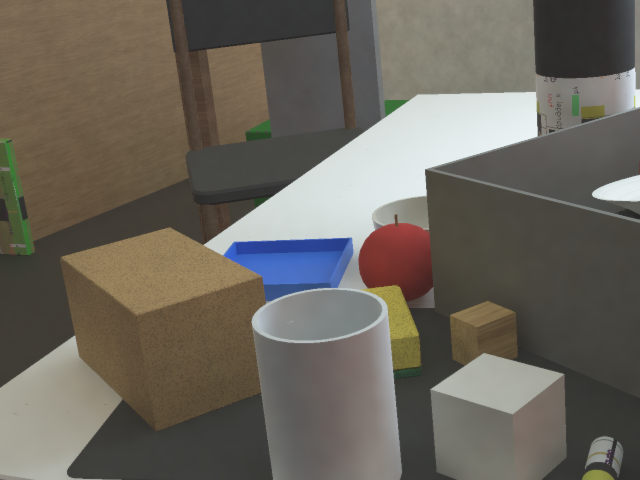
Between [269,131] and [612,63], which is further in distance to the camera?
[269,131]

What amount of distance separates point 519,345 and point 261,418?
200mm

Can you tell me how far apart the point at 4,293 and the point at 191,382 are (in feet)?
7.972

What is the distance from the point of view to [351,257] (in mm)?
962

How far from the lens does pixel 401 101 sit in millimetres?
3504

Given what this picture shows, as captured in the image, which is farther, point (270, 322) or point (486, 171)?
point (486, 171)

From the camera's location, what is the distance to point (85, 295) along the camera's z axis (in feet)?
2.427

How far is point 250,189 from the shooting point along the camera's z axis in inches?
81.23

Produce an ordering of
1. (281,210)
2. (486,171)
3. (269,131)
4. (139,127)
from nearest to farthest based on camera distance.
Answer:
(486,171)
(281,210)
(269,131)
(139,127)

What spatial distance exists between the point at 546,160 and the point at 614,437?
0.300m

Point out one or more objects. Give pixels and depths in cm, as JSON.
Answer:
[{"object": "mug", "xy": [328, 386], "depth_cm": 54.2}, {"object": "tray", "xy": [294, 263], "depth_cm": 95.3}]

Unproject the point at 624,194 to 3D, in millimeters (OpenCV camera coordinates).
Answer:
(242, -36, 799)

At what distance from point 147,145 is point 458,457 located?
334.8 cm

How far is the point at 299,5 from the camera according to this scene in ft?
7.747

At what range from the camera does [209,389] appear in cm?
68.9

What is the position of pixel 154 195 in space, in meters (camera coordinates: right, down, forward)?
(-0.628, -0.169, 3.817)

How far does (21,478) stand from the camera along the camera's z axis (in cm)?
63.9

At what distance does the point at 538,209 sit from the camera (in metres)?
0.684
